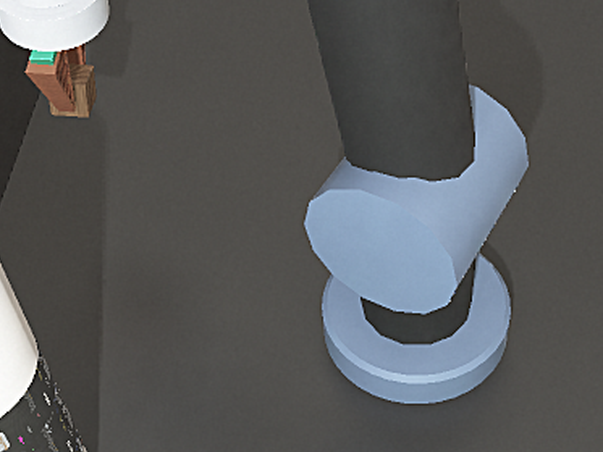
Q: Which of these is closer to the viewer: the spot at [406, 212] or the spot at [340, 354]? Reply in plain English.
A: Should be the spot at [406, 212].
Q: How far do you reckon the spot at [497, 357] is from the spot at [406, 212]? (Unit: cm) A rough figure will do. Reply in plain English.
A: roughly 20 cm
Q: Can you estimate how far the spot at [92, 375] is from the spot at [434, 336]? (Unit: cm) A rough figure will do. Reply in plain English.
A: About 26 cm, straight-line.
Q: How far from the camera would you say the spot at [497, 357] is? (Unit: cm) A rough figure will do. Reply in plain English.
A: Around 73 cm.
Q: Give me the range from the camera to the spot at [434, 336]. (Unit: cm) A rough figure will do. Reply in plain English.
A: Depth: 71 cm.
